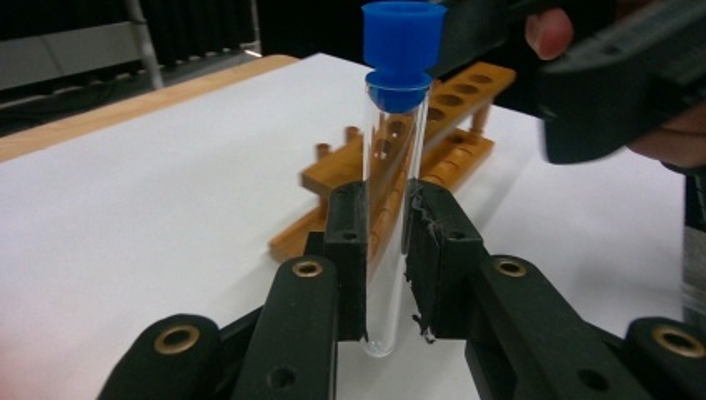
For the spot at column 40, row 280 and the spot at column 90, row 52, which is farther from the camera?
spot at column 90, row 52

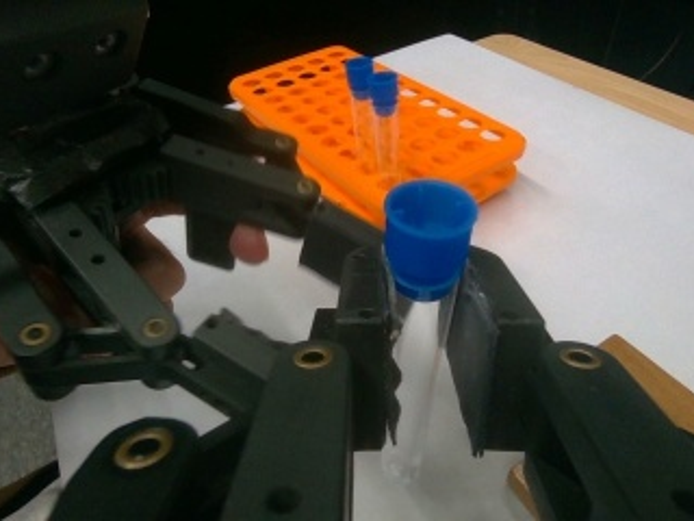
For the spot at column 252, row 296 and the spot at column 302, row 107, which is farther from the camera?
spot at column 302, row 107

